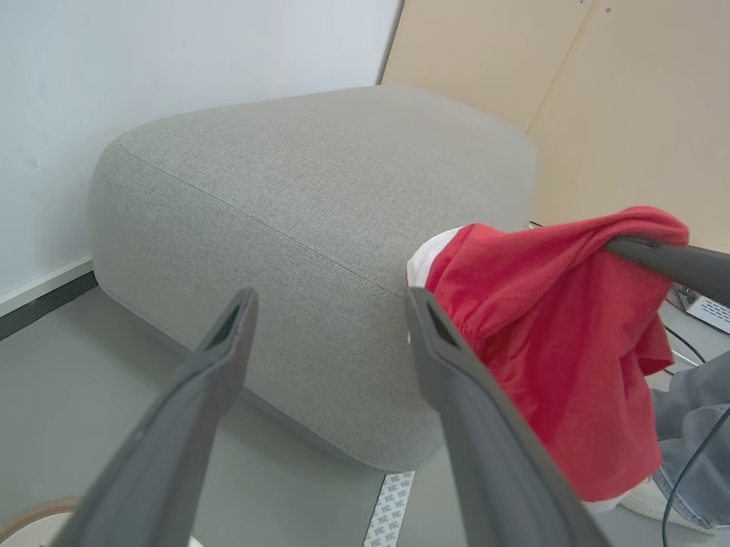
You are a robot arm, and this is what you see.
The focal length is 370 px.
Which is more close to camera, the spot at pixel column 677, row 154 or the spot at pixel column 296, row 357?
the spot at pixel column 296, row 357
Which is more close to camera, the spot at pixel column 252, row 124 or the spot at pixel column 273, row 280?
the spot at pixel column 273, row 280
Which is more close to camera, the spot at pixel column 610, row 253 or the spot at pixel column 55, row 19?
the spot at pixel column 610, row 253
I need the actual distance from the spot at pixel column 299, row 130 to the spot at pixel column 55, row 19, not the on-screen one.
~326 mm
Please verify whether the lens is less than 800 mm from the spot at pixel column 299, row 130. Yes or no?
yes
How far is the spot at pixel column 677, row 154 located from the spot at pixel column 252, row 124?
~1369 mm
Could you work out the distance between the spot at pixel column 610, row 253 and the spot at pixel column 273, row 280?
~289 mm
